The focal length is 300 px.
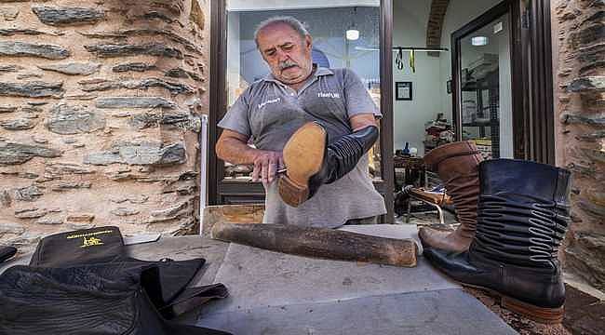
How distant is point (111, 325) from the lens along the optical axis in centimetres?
35

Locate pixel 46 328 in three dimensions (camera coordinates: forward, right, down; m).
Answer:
(0.34, -0.29, 0.18)

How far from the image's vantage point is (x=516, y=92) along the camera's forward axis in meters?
2.12

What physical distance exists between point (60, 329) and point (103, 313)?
42 millimetres

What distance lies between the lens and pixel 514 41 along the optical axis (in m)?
2.12

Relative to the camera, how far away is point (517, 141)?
7.00 feet

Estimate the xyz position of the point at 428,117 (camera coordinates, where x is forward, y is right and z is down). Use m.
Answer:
(5.40, 2.24, -0.88)

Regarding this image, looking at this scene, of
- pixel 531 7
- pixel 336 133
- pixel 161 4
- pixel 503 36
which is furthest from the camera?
pixel 503 36

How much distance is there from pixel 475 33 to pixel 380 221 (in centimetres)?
241

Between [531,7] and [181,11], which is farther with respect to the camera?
[531,7]

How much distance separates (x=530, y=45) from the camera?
198 cm

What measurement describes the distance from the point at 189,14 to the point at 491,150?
2716mm

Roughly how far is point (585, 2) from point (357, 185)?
163 centimetres

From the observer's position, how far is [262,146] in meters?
1.25

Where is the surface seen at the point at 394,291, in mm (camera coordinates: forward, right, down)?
(561, 169, 229)

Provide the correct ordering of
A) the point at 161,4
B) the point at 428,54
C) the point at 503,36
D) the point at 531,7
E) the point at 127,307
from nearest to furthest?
the point at 127,307 → the point at 161,4 → the point at 531,7 → the point at 503,36 → the point at 428,54

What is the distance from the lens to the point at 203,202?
5.74 ft

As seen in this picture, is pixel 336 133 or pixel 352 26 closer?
pixel 336 133

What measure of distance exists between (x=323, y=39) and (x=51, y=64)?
1503 mm

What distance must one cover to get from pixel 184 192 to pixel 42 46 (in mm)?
901

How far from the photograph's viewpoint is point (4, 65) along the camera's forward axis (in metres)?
1.35

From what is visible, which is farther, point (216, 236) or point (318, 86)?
point (318, 86)

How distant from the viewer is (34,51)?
1.37 m
